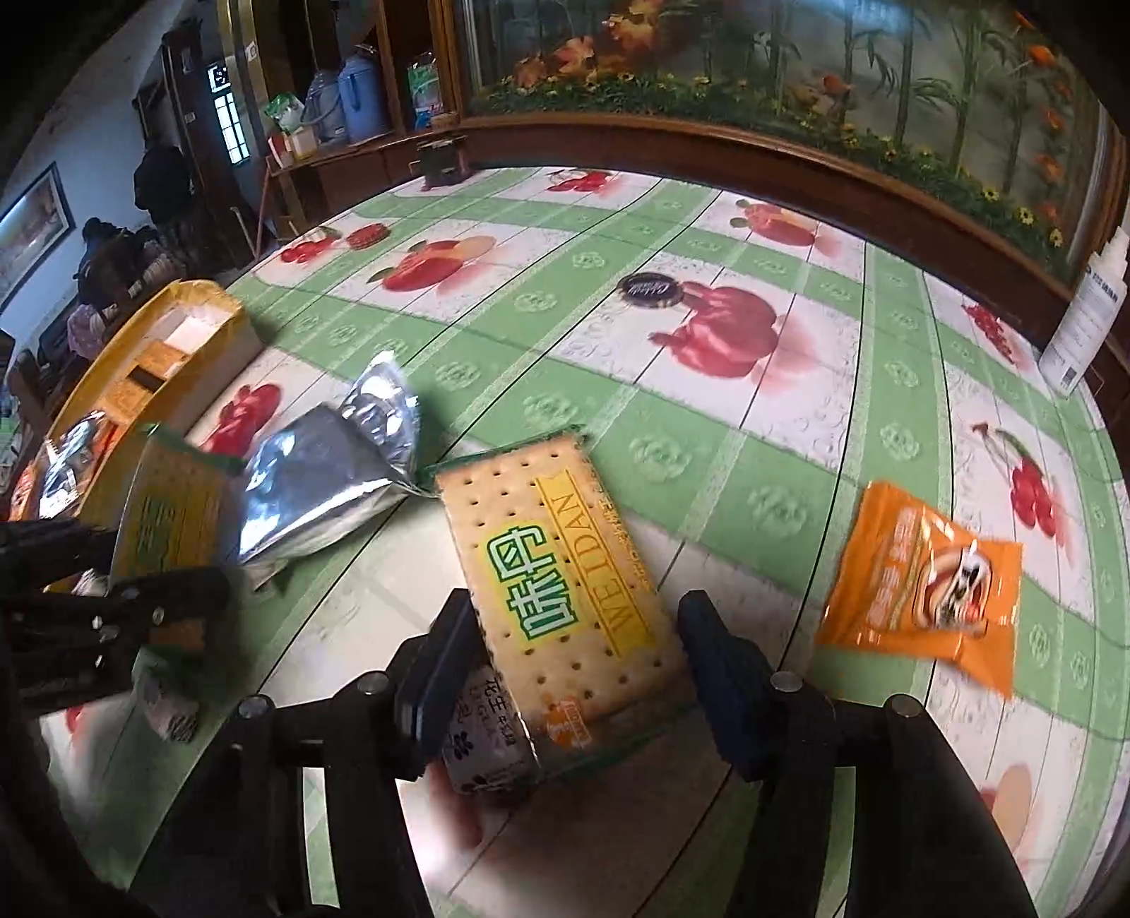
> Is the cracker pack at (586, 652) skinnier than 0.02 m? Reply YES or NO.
NO
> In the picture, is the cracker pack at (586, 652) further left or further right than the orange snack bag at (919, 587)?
left
